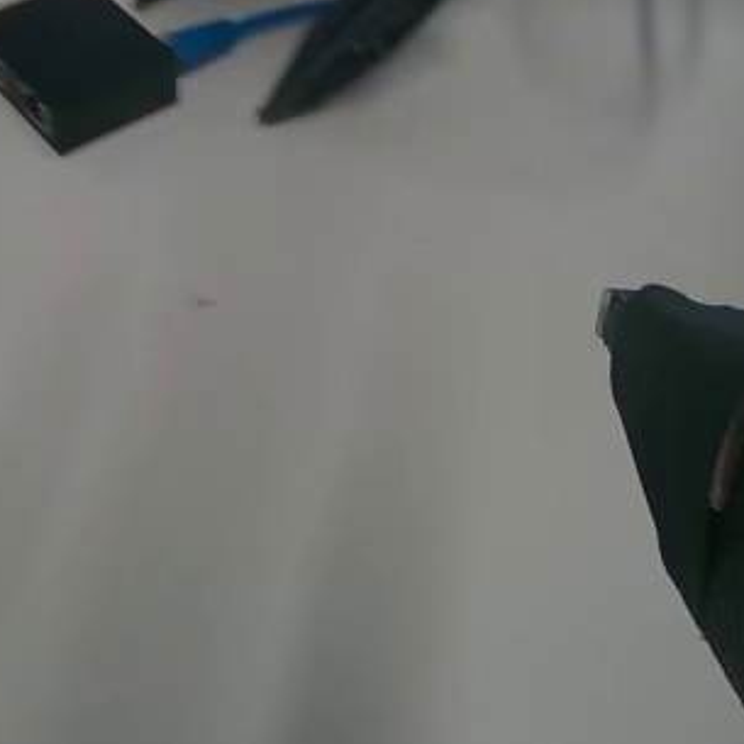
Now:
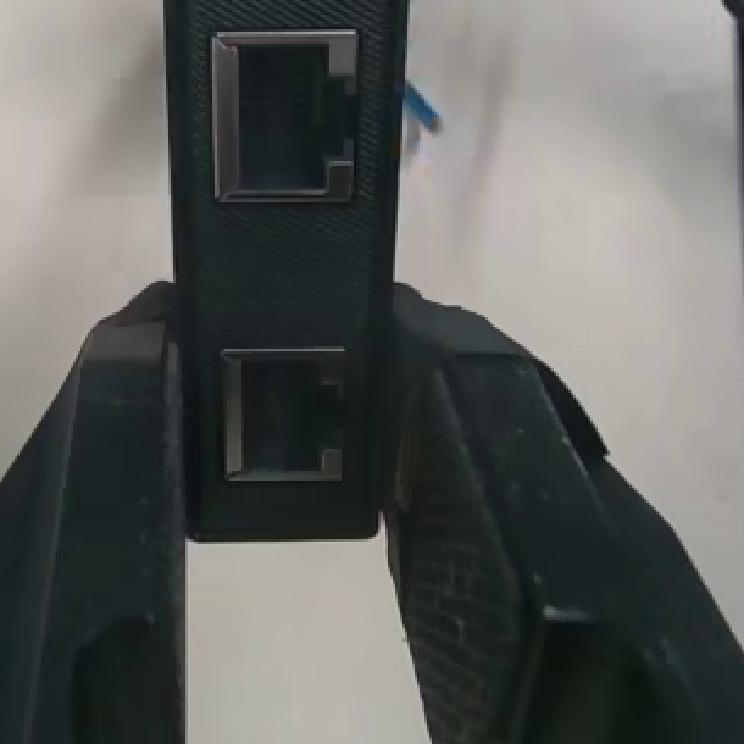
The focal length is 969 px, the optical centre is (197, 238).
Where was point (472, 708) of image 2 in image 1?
on the gripper
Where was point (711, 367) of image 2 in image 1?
out of view
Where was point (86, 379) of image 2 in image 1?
on the gripper
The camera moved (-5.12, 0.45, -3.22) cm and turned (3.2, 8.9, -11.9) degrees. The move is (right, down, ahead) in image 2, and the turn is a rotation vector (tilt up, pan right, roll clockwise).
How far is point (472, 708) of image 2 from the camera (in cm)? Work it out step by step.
Same point in image 1: it moves with the camera, so can't triangulate
Depth ≈ 6.7 cm
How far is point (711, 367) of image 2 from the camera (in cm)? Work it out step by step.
Same point in image 1: out of view, so can't triangulate
Depth ≈ 32.2 cm
